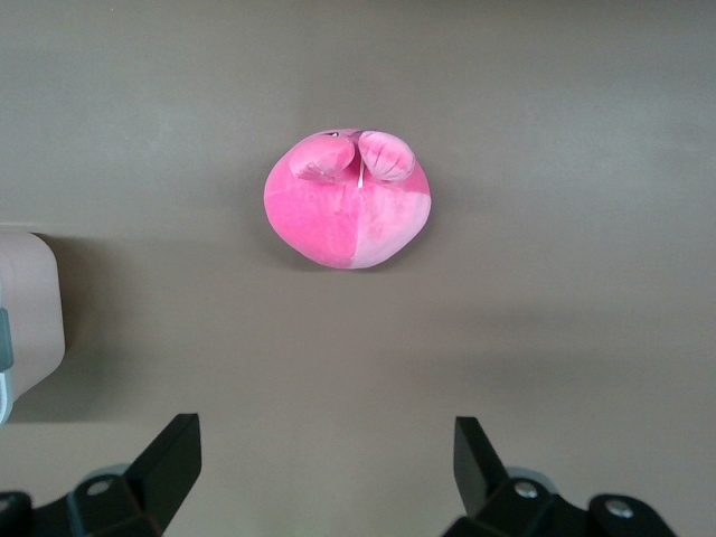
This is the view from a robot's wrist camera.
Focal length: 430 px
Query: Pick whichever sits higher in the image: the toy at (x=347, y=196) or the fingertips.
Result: The toy at (x=347, y=196)
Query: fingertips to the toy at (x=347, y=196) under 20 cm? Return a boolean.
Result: False
